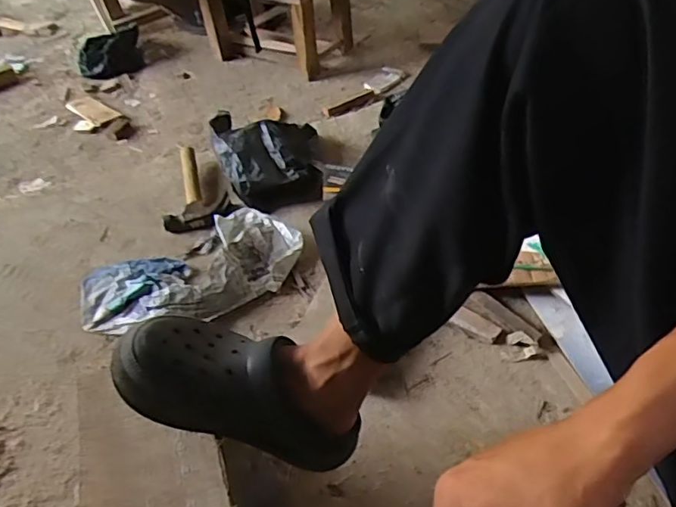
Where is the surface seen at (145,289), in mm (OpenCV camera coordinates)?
(-301, 57, 891)

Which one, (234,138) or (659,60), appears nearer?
(659,60)

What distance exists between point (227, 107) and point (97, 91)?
36.2cm

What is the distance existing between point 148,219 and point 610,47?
92.4 cm

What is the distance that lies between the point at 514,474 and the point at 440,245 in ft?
0.668

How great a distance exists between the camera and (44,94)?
1.492 metres

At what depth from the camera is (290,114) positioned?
1.351 meters

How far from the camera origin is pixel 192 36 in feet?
5.273

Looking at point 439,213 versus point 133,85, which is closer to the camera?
point 439,213

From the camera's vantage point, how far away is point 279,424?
22.46 inches

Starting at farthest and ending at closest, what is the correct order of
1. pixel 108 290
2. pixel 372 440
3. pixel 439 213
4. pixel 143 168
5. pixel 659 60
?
pixel 143 168 → pixel 108 290 → pixel 372 440 → pixel 439 213 → pixel 659 60

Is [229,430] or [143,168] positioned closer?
[229,430]

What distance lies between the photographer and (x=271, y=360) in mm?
564

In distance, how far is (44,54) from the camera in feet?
5.424

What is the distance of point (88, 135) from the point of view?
133.9cm

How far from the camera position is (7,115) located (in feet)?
4.741

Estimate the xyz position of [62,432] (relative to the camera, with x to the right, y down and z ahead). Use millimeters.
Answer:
(-381, 248, 785)

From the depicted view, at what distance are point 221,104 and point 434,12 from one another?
2.464 feet

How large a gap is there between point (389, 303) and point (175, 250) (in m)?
0.641

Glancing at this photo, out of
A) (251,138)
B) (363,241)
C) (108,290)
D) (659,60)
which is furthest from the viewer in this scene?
(251,138)

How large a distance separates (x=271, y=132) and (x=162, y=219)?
25.5 cm

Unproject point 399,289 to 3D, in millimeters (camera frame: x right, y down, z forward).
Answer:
(52, 30, 466)

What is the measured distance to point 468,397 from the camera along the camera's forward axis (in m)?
0.760
